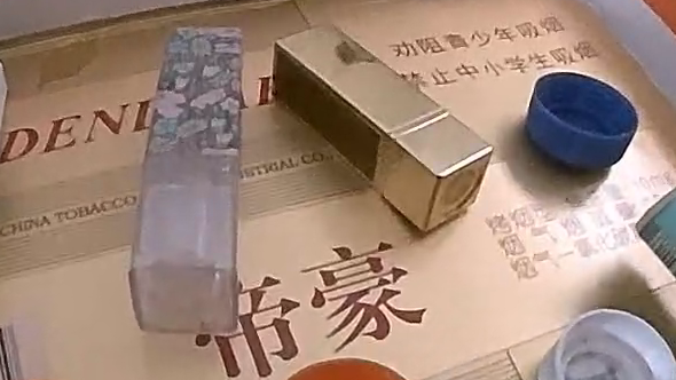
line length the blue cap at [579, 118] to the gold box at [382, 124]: 6 centimetres.
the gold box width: 2 centimetres.
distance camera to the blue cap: 19 centimetres.
